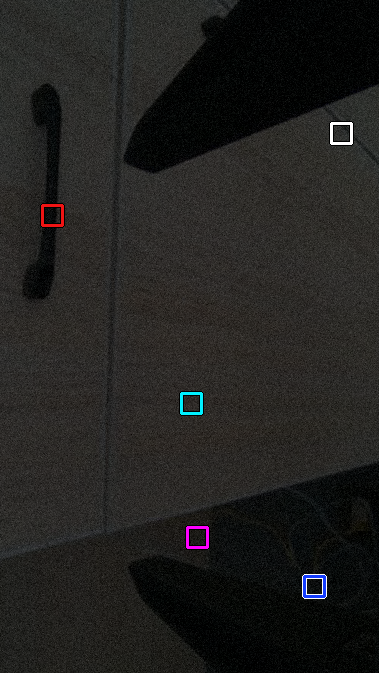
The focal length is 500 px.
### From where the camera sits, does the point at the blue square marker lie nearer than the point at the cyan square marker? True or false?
False

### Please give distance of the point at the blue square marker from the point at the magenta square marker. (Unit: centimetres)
29.4 cm

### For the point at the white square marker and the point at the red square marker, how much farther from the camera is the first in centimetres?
50.4 cm

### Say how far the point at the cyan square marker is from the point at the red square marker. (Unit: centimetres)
21.3 cm

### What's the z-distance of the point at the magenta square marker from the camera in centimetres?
121.1 cm

